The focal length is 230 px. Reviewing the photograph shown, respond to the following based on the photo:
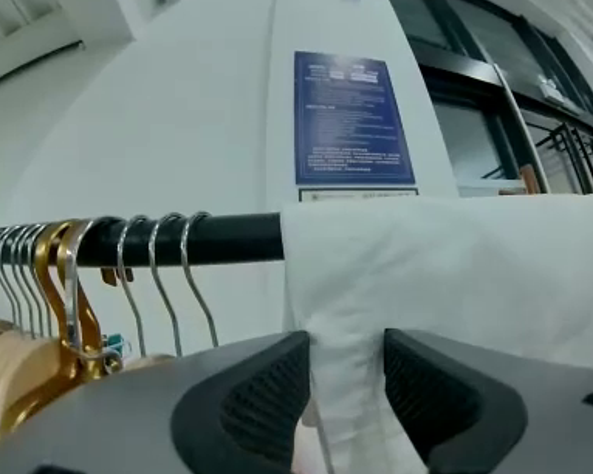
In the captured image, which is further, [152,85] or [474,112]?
[474,112]

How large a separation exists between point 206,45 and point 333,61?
418mm

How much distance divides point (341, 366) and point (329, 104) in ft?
2.025

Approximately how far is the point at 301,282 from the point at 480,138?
158.2cm

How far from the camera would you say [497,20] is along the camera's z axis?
1.515 meters

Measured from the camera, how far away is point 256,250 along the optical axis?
0.416 feet

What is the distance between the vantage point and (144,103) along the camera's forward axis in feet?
1.884

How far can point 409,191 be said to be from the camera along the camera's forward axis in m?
0.522

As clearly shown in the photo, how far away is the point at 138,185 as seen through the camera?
0.525m

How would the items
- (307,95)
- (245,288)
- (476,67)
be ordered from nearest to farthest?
(245,288), (307,95), (476,67)

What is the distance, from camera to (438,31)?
1.364 m

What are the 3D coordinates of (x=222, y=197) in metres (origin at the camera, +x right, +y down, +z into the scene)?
(-0.165, -0.085, 0.516)

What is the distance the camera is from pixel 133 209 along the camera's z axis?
20.22 inches

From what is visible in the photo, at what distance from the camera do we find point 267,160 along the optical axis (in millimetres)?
531

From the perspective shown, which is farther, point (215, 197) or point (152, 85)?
point (152, 85)

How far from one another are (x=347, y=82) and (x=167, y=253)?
674 mm

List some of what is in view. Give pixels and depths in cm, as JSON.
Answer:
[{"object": "rail", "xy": [215, 236], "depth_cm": 12.4}]

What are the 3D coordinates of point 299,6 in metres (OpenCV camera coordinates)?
(-0.033, -0.872, 0.669)
